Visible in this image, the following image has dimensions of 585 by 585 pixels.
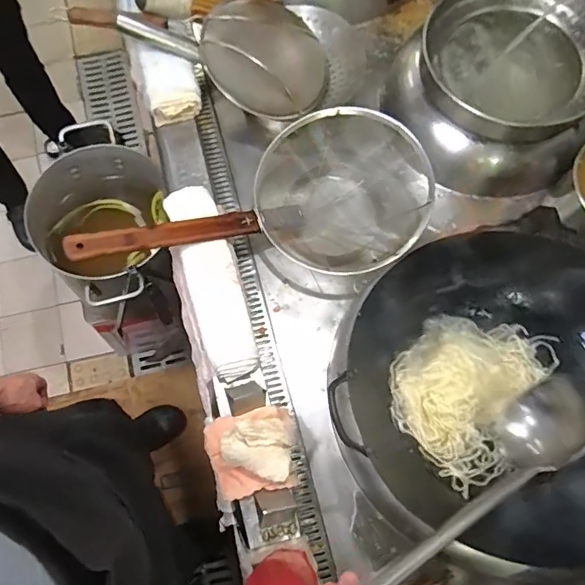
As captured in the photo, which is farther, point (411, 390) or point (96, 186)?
point (96, 186)

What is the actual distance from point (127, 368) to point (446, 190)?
3.396 feet

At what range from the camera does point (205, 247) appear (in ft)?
2.591

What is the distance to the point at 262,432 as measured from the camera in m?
0.658

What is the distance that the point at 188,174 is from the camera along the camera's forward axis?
34.60 inches

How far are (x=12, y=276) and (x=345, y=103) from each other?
1.242m

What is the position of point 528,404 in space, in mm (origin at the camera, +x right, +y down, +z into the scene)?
(312, 155, 691)

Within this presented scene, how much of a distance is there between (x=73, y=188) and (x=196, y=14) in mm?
449

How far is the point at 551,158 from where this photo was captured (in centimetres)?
93.8

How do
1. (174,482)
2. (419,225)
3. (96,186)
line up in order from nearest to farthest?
(419,225) < (96,186) < (174,482)

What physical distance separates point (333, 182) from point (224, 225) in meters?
0.238

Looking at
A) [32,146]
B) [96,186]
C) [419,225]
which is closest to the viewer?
[419,225]

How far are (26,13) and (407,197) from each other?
1.863 meters

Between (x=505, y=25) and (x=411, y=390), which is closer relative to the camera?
(x=411, y=390)

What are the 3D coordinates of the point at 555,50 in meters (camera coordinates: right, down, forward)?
(0.439, -0.405, 0.951)

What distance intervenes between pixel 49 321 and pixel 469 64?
131.7 centimetres

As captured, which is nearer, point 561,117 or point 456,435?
point 456,435

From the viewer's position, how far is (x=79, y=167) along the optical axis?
3.464ft

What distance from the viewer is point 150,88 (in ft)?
2.841

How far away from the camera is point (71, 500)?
344 mm

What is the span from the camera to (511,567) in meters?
0.666

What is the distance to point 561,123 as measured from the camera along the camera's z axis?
874mm

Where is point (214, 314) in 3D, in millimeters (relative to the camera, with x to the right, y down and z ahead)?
(-126, 38, 764)
